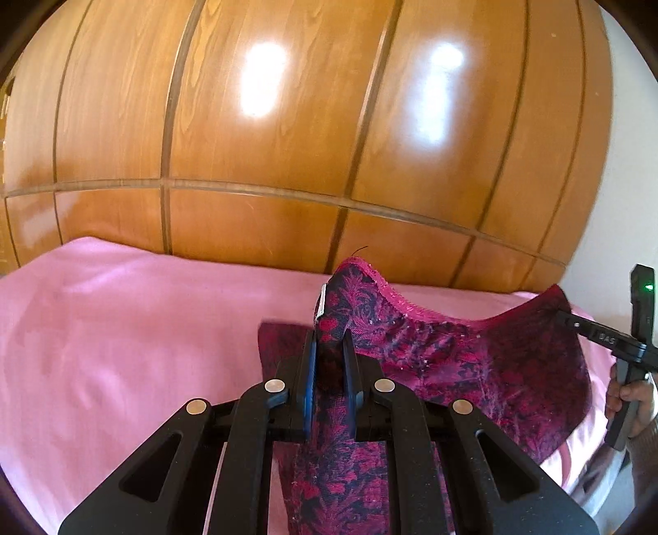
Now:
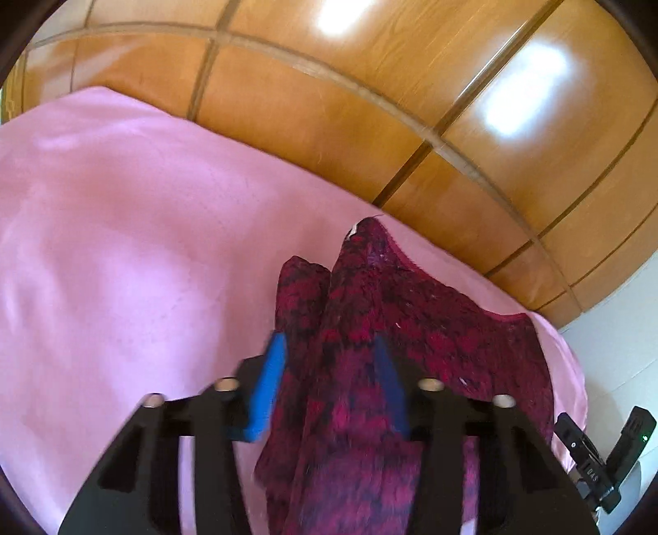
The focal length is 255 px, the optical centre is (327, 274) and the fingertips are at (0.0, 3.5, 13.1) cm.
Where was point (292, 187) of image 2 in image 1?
[257, 282]
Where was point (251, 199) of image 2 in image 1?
[229, 299]
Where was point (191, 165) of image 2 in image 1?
[182, 289]
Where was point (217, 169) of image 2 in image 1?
[200, 285]
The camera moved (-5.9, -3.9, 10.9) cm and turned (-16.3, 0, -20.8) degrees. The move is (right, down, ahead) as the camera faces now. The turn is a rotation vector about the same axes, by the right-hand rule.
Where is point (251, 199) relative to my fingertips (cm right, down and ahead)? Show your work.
In image 1: (229, 299)
Lens distortion: too large to triangulate
Depth ≈ 26.0 cm
Right of the camera ≈ -8.4 cm
Down from the camera ≈ -8.2 cm
From the fingertips = (right, down, depth) - fingertips = (-8.4, -8.2, 26.0) - (0.0, 3.5, 13.1) = (-8.4, -11.7, 12.9) cm
Would closing now pinch that exact spot? no
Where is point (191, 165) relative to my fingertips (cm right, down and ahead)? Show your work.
In image 1: (182, 289)
Lens distortion: too large to triangulate
Depth ≈ 24.7 cm
Right of the camera ≈ -15.9 cm
Down from the camera ≈ -12.7 cm
From the fingertips = (right, down, depth) - fingertips = (-15.9, -12.7, 24.7) - (0.0, 3.5, 13.1) = (-15.9, -16.2, 11.6) cm
Would closing now pinch that exact spot? no
